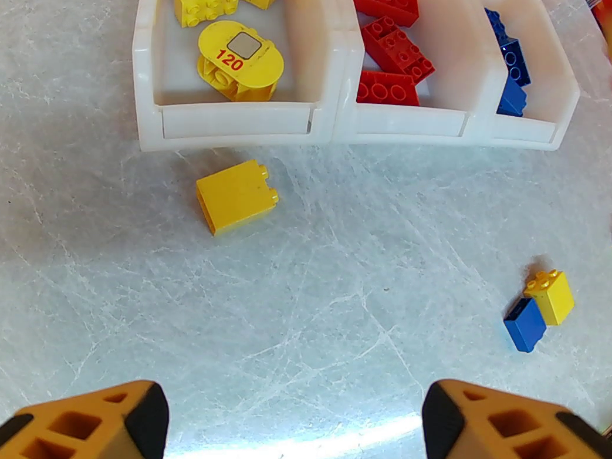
Query: If a reach ended at the tall yellow brick located at (236, 195) instead of the yellow block located at (548, 296), which way must the arm go to fix it, right or left?
1) left 2) right
Result: 2
Query: Which side, right or left, should the arm veer to deliberately nudge the blue block located at (526, 323)?
1) right 2) left
Result: 1
Query: Would moving the tall yellow brick located at (236, 195) a bit to the left, as the camera sees it, bring it sideways closer to the blue block located at (526, 323)?
1) yes 2) no
Result: 2
Query: Suppose the picture is drawn on a screen starting at its top row. Which shows up first, the blue block located at (526, 323) or the tall yellow brick located at (236, 195)?
1) the tall yellow brick 2) the blue block
Result: 1
Query: Is the yellow block located at (548, 296) in the direction the gripper goes when it moves right in the camera image?
1) yes 2) no
Result: 1
